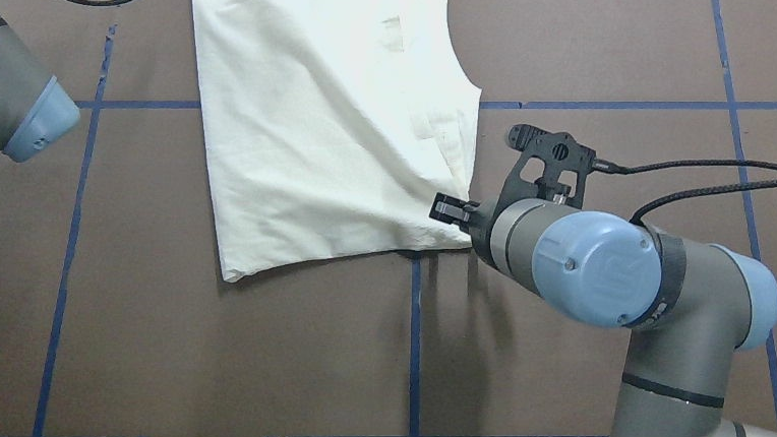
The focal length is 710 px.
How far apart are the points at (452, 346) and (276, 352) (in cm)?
19.5
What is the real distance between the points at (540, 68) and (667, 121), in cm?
17.3
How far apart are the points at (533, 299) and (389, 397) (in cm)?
19.6
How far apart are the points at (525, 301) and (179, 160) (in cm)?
44.9
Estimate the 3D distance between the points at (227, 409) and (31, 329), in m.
0.24
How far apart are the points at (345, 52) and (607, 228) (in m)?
0.54
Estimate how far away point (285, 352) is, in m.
0.79
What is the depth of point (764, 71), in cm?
92.6
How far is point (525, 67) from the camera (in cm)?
92.3
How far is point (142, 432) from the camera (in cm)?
75.7
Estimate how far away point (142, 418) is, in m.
0.76
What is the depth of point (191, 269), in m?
0.82
